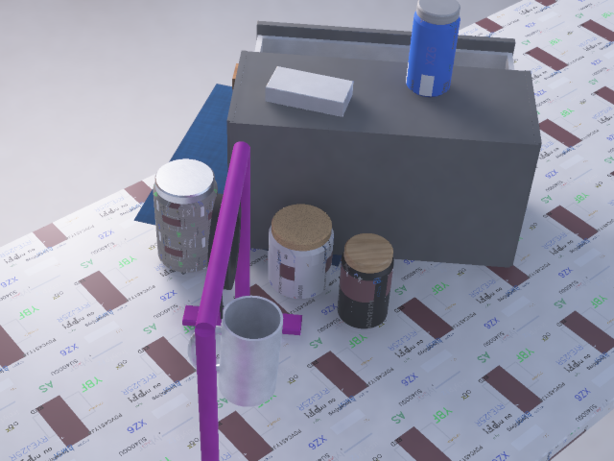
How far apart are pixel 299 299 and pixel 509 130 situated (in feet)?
1.206

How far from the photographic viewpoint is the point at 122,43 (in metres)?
3.435

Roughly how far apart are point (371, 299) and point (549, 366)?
0.828ft

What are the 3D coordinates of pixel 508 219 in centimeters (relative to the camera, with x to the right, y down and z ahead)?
(28.1, -1.5, 147.9)

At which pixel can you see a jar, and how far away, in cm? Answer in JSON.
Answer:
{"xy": [183, 213], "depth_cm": 142.5}

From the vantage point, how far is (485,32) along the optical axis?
200.8 centimetres

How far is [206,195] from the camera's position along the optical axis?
142.7cm

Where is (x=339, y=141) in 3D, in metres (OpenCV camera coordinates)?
(0.043, -0.118, 1.407)

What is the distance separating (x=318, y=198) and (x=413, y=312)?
0.206 metres

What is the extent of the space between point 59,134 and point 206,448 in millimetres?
2087

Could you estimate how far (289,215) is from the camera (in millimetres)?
1446

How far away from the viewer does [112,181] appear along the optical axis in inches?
115.51

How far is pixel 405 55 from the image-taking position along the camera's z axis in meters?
1.605

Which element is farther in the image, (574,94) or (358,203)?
(574,94)

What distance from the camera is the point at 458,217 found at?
1.483 m

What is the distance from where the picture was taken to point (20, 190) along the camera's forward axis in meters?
2.890

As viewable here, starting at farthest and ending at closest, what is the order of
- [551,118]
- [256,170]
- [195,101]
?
[195,101] → [551,118] → [256,170]

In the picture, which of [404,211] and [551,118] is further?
[551,118]
